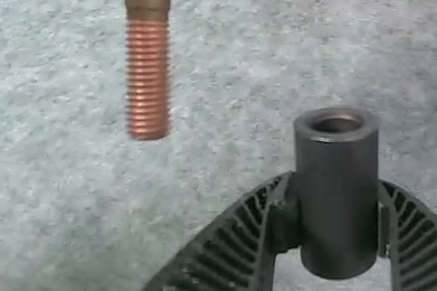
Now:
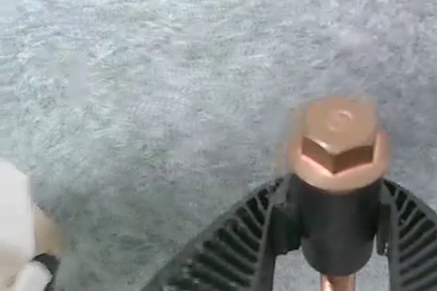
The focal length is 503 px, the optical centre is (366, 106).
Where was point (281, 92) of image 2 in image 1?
[203, 138]
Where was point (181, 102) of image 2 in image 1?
[106, 168]
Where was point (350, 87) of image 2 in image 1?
[270, 120]
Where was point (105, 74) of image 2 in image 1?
[25, 156]
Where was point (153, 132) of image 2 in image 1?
[83, 203]
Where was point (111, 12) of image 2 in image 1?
[20, 95]
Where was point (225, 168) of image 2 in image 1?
[159, 224]
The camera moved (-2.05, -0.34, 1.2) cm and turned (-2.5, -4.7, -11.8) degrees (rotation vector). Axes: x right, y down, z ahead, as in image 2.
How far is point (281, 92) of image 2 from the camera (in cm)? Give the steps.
In image 1: (203, 138)
Lens distortion: small
Corrected for the turn = (203, 138) rotated by (2.5, 4.7, 11.8) degrees = (247, 87)
Parallax in x = 247 − 281 = -34 px
Pixels from centre = 247 − 366 = -119 px
Depth = (focal length × move right − pixels from centre × move ahead) ÷ parallax = (503 × (-2.05) − (-119) × 1.2) ÷ (-34) = (-1031.15 − (-142.8)) ÷ (-34) = -888.35 ÷ (-34) = 26.1 cm
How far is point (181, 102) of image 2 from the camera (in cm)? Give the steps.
In image 1: (106, 168)
Lens distortion: small
Corrected for the turn = (106, 168) rotated by (2.5, 4.7, 11.8) degrees = (152, 96)
Parallax in x = 152 − 181 = -29 px
Pixels from centre = 152 − 366 = -214 px
Depth = (focal length × move right − pixels from centre × move ahead) ÷ parallax = (503 × (-2.05) − (-214) × 1.2) ÷ (-29) = (-1031.15 − (-256.8)) ÷ (-29) = -774.35 ÷ (-29) = 26.7 cm
